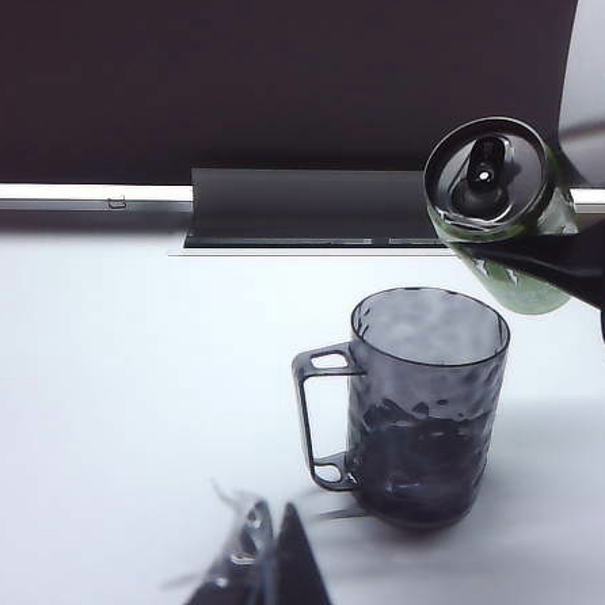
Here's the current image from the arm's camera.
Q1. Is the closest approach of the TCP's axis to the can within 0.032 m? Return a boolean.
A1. False

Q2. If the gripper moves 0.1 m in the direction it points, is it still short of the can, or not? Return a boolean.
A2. True

